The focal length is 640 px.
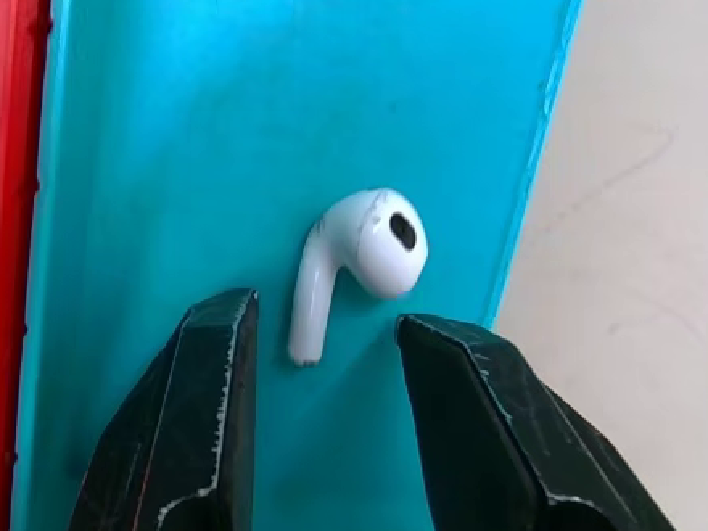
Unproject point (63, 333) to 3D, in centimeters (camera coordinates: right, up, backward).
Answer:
(-3.7, -0.9, -7.8)

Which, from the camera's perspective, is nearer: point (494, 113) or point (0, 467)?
point (0, 467)

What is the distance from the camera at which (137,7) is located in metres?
0.09

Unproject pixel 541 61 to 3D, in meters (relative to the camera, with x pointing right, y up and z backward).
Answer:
(0.030, 0.032, -0.106)

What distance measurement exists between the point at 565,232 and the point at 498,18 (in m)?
0.04

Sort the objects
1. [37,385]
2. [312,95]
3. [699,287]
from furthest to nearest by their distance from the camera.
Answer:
[699,287] → [312,95] → [37,385]

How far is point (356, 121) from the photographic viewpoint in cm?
9.9

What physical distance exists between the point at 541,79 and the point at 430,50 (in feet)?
0.06

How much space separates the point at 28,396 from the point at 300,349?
4.0 cm

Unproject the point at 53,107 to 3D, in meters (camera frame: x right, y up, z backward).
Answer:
(-0.033, 0.018, -0.068)

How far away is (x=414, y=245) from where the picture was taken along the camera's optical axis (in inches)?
3.64

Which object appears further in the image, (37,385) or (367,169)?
(367,169)

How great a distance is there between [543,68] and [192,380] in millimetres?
76

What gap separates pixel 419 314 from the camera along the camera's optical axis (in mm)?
96

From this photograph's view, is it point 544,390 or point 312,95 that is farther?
point 312,95

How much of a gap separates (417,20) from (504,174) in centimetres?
2.8

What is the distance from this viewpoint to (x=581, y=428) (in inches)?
2.68

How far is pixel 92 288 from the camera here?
0.293 feet

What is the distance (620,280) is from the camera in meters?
0.12

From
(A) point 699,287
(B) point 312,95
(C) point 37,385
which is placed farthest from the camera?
(A) point 699,287

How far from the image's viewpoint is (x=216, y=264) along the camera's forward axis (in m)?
0.10

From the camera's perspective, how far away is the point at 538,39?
0.344 feet
